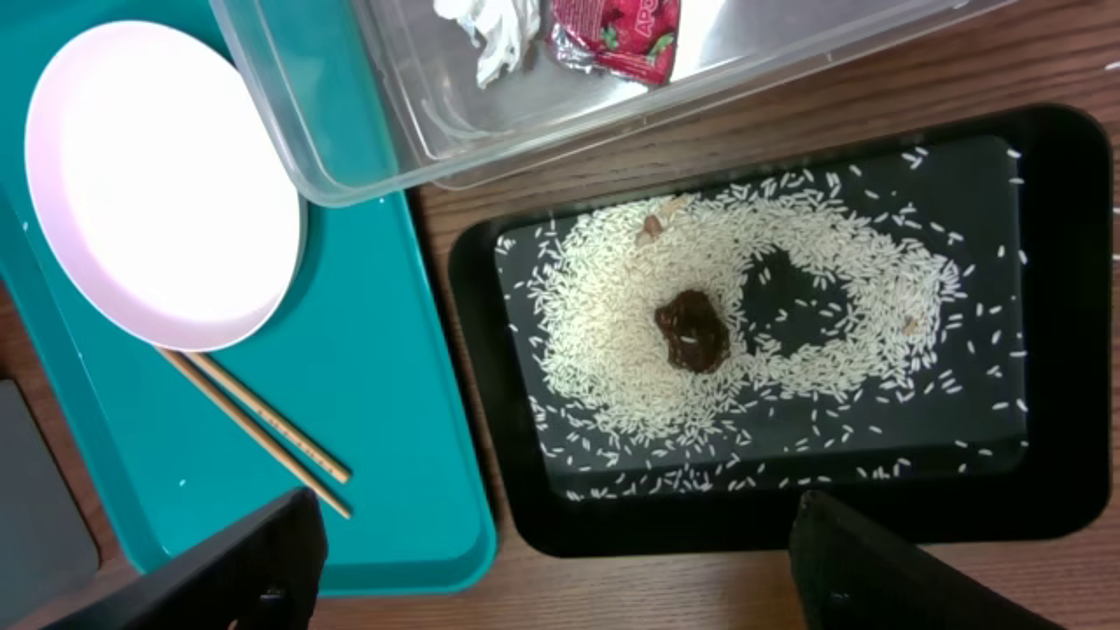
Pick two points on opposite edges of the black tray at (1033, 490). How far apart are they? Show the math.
True size ≈ 28.8 cm
Edges: (492, 436), (1107, 308)
Size in pixels = sqrt((1107 - 492)^2 + (436 - 308)^2) = 628 px
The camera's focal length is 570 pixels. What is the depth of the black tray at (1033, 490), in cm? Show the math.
Distance from the camera = focal length * true size / size in pixels = 570 * 28.8 / 628 = 26.1 cm
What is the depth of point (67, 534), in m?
0.437
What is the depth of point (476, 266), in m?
0.303
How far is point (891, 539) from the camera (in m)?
0.075
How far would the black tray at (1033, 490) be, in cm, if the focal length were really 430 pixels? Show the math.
Distance from the camera = focal length * true size / size in pixels = 430 * 28.8 / 628 = 19.7 cm
